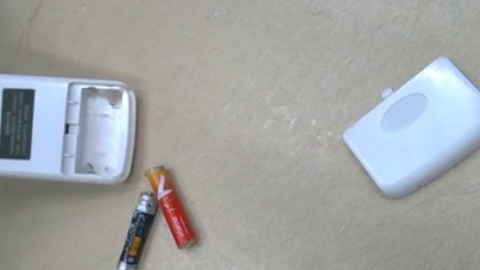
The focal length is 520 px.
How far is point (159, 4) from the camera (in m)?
0.274
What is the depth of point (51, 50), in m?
0.318
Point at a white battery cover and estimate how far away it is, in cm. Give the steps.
Location: (422, 125)
Endpoints: (394, 91), (451, 167)
Size in pixels = √((451 - 394)² + (167 - 91)²) = 95 px
Actual size ≈ 3.7 cm
Distance = focal length · actual size / size in pixels = 520 · 3.7 / 95 = 20.3 cm
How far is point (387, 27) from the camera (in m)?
0.210
